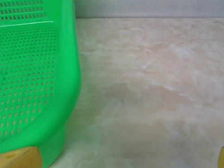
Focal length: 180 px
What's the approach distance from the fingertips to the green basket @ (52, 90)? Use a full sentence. The fingertips would come level with the green basket @ (52, 90) after a forward move of 14.8 centimetres.
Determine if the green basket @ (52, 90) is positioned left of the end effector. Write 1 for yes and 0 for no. 1
